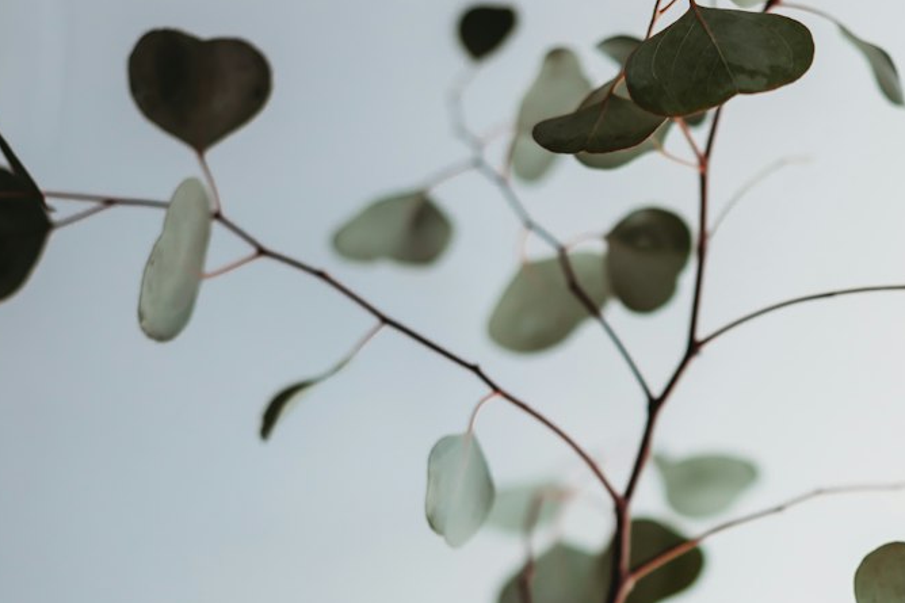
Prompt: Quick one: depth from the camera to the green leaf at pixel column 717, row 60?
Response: 0.750 m

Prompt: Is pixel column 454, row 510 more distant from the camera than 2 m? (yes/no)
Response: no

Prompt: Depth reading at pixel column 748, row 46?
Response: 0.751 m

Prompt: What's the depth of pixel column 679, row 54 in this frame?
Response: 0.753 m

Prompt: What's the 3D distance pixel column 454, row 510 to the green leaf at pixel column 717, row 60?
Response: 0.168 m

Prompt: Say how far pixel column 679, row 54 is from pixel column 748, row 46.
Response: 0.019 m

